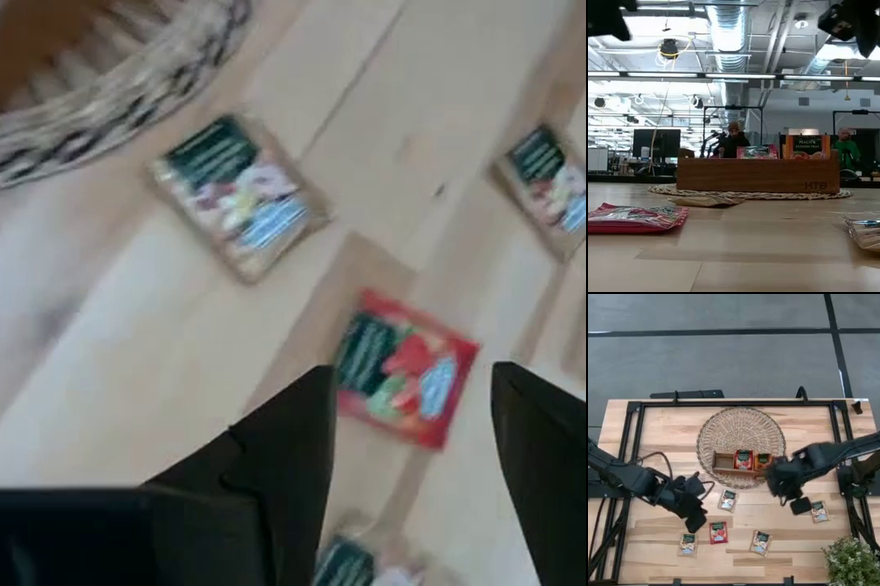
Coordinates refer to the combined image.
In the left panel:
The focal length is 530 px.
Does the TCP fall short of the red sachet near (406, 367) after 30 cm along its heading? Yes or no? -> No.
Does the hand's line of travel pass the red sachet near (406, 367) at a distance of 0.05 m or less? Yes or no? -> No.
